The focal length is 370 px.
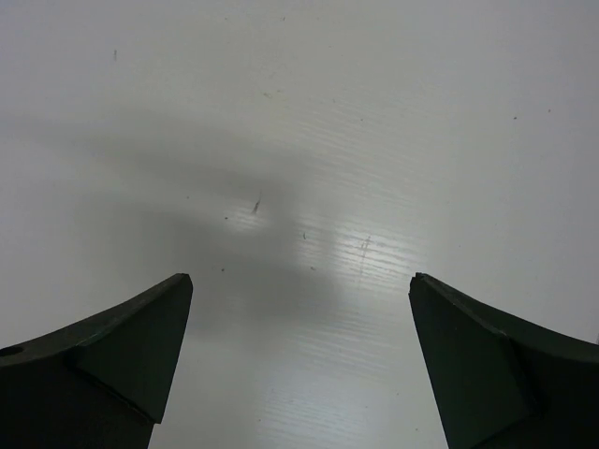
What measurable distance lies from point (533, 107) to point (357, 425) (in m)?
0.262

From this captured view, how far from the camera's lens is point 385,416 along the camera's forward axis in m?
0.263

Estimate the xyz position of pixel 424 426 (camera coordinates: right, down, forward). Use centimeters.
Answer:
(8.6, 14.4, 26.6)

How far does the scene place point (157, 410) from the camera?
0.115 metres

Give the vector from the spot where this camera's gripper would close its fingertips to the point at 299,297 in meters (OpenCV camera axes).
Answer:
(-0.002, 0.026, 0.105)

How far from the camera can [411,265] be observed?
10.25 inches

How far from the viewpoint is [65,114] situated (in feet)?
0.776

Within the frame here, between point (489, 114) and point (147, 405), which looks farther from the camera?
point (489, 114)

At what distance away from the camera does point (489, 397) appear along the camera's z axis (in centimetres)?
8.7

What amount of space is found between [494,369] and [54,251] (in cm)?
26.0

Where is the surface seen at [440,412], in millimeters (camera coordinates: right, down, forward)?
(44, 60, 119)

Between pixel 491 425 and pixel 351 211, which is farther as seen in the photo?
pixel 351 211

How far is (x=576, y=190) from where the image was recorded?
26.9cm

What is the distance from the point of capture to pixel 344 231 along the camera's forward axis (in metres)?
0.255

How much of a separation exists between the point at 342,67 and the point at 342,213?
100 mm

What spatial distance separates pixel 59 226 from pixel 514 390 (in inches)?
10.39

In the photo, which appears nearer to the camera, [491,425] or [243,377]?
[491,425]

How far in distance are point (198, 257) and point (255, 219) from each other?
4.6 centimetres

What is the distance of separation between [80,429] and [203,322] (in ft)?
0.579

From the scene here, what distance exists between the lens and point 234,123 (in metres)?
0.246

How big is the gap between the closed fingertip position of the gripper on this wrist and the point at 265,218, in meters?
0.108

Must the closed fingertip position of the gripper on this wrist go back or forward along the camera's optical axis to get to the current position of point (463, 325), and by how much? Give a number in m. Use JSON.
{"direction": "back", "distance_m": 0.049}

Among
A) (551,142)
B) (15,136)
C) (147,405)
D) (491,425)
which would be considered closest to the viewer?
(491,425)

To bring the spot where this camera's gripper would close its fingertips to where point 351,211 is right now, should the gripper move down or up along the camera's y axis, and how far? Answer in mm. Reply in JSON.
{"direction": "up", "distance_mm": 34}

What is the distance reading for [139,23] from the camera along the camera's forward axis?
0.238m

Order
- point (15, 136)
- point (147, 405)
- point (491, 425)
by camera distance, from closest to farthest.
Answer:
point (491, 425), point (147, 405), point (15, 136)

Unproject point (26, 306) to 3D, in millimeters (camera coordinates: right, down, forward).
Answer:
(-183, 51, 238)
